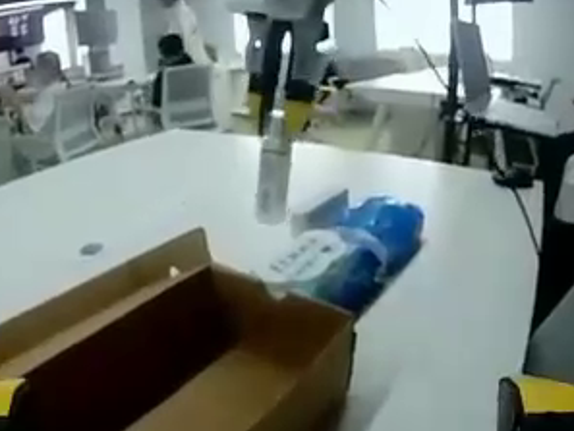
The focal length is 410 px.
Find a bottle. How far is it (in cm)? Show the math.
Pixel: (277, 147)
Opposite edges: (269, 223), (280, 108)
Span in pixels = sqrt((280 - 269)^2 + (223 - 108)^2) = 116 px
Actual span ≈ 12.6 cm
Depth = focal length * actual span / span in pixels = 410 * 12.6 / 116 = 44.5 cm
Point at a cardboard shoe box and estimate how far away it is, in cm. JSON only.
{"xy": [178, 379], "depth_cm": 35.4}
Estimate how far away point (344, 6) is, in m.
4.864
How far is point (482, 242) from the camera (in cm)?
55.3
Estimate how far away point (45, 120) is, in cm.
259.2
